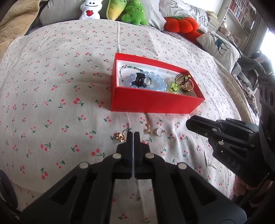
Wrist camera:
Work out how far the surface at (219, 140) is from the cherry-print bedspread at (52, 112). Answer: approximately 23.5 centimetres
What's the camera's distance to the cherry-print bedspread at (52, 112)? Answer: approximately 13.2 centimetres
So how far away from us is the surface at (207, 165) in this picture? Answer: approximately 14.2 centimetres
